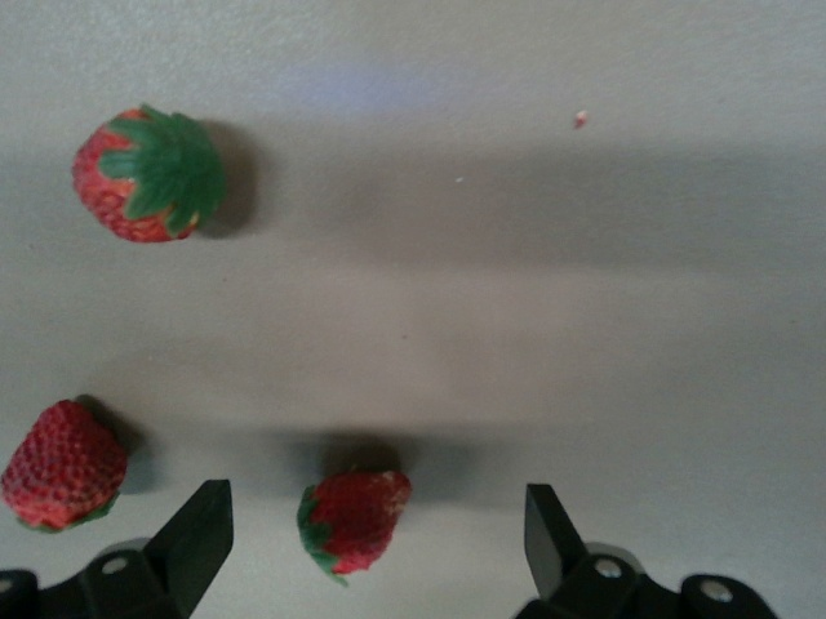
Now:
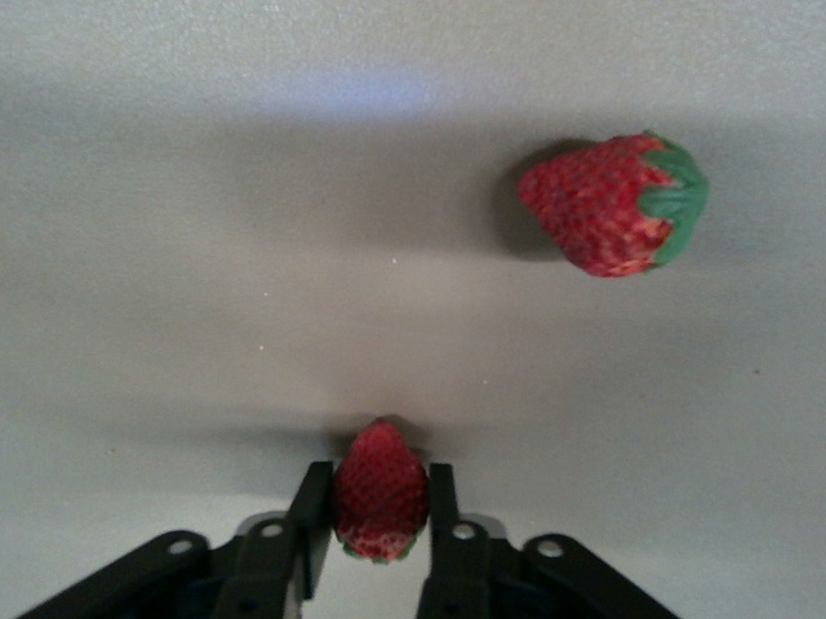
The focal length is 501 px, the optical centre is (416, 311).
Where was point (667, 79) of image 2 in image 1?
[199, 59]
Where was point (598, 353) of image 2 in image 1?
[240, 326]
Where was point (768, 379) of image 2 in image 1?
[416, 344]
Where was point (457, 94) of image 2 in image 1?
[22, 91]
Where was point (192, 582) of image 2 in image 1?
on the gripper
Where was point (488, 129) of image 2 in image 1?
[61, 120]
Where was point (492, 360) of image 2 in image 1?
[146, 337]
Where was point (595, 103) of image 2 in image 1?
[144, 88]
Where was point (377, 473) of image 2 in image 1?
[28, 445]
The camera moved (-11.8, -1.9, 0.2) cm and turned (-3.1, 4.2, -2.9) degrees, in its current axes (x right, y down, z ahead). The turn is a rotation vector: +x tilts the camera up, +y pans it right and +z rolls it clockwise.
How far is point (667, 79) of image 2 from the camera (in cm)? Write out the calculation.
In image 1: (199, 59)
Lens distortion: small
Without the rotation = (199, 59) rotated by (3.1, -4.2, 2.9) degrees = (161, 2)
Shift in x = 161 - 667 = -506 px
Pixels from centre = 161 - 416 = -255 px
Depth = (focal length * move right - pixels from centre * move ahead) / shift = (501 * (-11.8) - (-255) * 0.2) / (-506) = (-5911.8 - (-51)) / (-506) = -5860.8 / (-506) = 11.6 cm
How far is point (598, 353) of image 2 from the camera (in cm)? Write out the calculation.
In image 1: (240, 326)
Lens distortion: small
Without the rotation = (240, 326) rotated by (3.1, -4.2, 2.9) degrees = (198, 289)
Shift in x = 198 - 598 = -400 px
Pixels from centre = 198 - 416 = -218 px
Depth = (focal length * move right - pixels from centre * move ahead) / shift = (501 * (-11.8) - (-218) * 0.2) / (-400) = (-5911.8 - (-43.6)) / (-400) = -5868.2 / (-400) = 14.7 cm
